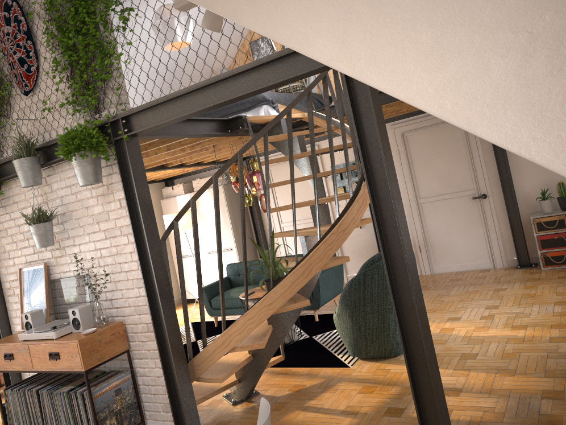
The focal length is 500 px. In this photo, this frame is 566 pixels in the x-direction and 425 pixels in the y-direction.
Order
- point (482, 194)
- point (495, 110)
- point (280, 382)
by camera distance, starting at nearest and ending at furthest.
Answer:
point (495, 110)
point (280, 382)
point (482, 194)

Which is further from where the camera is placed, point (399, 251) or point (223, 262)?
point (223, 262)

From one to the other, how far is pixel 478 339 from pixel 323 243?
1.97 m

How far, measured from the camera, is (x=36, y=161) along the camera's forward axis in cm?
416

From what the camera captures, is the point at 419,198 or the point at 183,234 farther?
the point at 183,234

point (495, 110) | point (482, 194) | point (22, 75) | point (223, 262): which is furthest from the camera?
point (223, 262)

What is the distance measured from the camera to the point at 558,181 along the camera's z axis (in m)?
6.36

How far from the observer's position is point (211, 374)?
4003 mm

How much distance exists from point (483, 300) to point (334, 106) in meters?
2.79

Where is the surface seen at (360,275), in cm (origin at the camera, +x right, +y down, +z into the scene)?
(69, 56, 453)

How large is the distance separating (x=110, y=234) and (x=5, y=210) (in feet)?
4.71

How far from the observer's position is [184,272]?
9356 millimetres

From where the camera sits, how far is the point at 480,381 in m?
3.84

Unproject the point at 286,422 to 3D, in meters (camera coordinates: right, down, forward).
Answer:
(0.02, 1.58, 3.87)

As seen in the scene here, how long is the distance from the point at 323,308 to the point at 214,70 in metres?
4.44

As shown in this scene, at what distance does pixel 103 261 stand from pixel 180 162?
309cm

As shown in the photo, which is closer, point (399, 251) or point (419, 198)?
point (399, 251)

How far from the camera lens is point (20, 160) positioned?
4.09 meters

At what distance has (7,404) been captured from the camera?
14.3 ft

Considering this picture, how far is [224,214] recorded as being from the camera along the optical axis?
8692 millimetres

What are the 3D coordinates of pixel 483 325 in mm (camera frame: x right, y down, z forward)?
(1956, 1102, 4987)

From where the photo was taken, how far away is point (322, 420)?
3784mm

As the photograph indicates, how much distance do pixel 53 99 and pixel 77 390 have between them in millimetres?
2336
